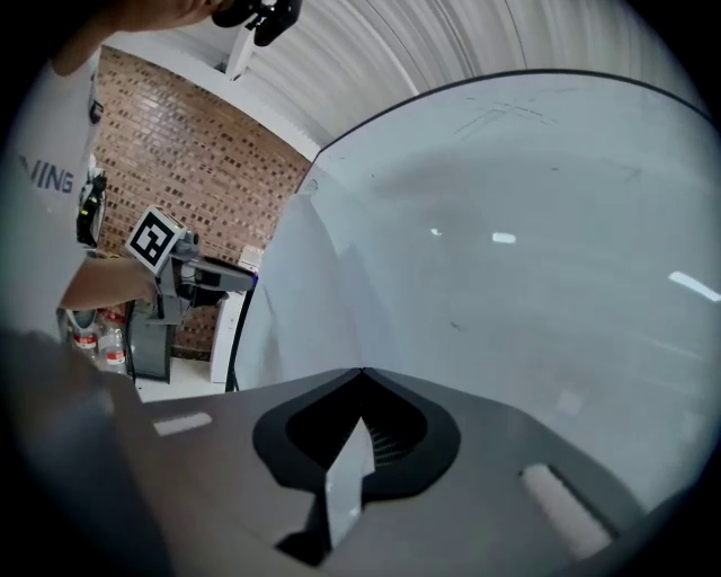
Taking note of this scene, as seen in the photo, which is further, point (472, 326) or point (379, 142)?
point (379, 142)

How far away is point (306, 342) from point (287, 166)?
75.84 inches

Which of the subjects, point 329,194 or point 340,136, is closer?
point 329,194

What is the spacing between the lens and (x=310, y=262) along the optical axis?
11.67 inches

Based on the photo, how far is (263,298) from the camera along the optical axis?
428mm

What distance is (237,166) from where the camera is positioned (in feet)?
3.736

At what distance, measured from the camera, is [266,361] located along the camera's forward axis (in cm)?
31.6

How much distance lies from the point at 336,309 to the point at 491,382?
0.178 m

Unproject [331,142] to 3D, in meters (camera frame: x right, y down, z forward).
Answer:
(-0.106, -0.498, 0.480)

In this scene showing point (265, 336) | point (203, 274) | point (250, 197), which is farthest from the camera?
point (250, 197)

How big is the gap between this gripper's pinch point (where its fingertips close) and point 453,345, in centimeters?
7.8

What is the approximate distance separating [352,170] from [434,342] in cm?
34.4

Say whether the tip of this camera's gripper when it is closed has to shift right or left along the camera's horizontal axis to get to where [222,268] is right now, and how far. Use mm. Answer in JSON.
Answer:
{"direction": "left", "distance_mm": 199}

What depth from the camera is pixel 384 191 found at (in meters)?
0.221

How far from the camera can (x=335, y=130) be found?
1.478 meters

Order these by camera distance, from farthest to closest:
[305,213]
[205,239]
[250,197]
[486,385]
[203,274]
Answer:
[250,197] > [205,239] > [305,213] > [203,274] > [486,385]

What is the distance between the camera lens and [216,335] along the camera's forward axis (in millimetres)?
1152

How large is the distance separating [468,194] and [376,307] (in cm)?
14.7

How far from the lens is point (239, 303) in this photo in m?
1.226

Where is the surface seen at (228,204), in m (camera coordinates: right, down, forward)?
(-1.202, -0.737, 1.206)

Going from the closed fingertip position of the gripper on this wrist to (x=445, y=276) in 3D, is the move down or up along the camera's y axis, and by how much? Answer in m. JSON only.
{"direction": "up", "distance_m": 0.062}

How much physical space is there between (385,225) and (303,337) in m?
0.198

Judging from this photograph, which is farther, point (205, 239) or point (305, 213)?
point (205, 239)

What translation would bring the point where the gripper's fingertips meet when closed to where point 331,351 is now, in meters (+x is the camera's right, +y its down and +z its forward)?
(-0.031, 0.026, 0.093)

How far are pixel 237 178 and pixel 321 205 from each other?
5.116 feet

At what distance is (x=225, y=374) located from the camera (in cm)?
119.2

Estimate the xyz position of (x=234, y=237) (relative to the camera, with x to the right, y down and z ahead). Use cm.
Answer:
(-118.4, -46.1, 133.6)
